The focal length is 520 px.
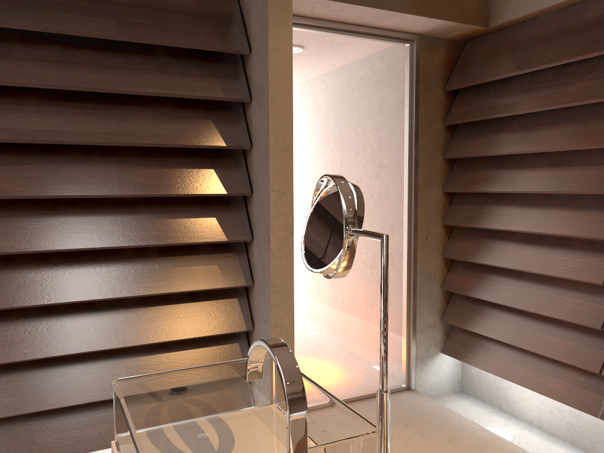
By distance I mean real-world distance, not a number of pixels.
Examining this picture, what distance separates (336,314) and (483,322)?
0.79 m

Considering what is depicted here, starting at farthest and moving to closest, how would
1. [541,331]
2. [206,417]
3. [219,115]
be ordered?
[541,331], [219,115], [206,417]

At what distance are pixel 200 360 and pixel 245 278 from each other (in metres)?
0.38

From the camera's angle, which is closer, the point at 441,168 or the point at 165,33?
the point at 165,33

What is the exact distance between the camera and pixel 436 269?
3027 millimetres

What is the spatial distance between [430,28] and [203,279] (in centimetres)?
177

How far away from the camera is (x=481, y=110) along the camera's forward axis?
2.75m

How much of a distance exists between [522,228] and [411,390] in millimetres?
1139

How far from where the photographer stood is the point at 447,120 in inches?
116

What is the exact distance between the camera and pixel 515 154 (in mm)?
2655

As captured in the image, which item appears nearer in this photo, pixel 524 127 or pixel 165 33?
pixel 165 33

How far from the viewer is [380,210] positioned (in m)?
2.86

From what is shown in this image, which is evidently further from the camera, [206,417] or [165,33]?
[165,33]

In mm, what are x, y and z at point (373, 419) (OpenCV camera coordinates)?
(359, 975, 2639)

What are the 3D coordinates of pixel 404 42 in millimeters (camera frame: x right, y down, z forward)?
(562, -1006, 2854)

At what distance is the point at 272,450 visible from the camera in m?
0.95

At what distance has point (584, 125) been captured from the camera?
226cm

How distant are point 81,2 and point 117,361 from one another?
1.33 metres

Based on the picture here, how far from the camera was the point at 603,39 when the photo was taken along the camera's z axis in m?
2.14

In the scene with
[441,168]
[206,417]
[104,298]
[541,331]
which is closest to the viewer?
[206,417]

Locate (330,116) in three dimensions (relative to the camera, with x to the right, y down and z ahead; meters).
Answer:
(0.14, -0.57, 2.69)

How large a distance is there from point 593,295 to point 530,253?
0.34 meters

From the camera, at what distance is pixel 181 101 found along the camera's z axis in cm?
210
